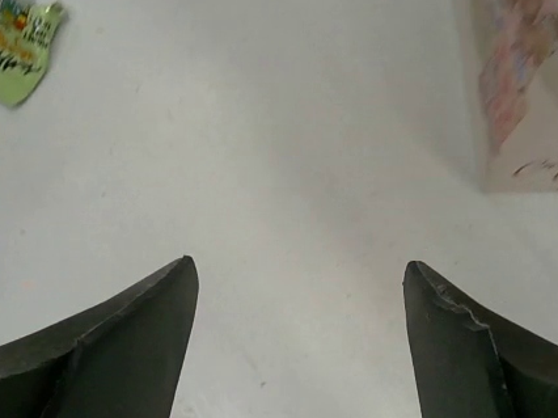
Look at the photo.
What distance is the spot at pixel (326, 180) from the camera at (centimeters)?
Roughly 38.2 centimetres.
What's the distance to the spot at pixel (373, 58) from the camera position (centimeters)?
Roughly 40.7 centimetres.
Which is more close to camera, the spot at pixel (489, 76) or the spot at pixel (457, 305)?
The spot at pixel (457, 305).
